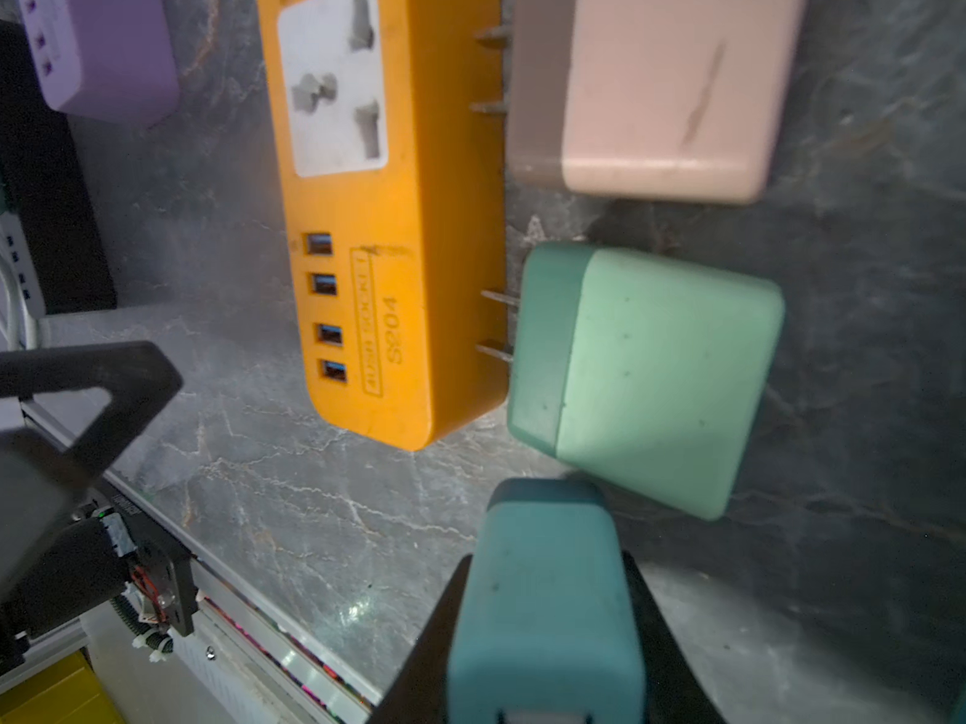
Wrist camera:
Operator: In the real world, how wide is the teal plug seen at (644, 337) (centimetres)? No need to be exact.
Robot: About 4 centimetres.
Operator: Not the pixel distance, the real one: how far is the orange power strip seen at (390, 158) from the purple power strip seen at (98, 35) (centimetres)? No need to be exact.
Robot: About 17 centimetres.
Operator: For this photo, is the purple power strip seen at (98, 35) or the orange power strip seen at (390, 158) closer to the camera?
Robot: The orange power strip.
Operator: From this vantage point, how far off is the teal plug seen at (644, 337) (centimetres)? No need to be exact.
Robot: About 7 centimetres.
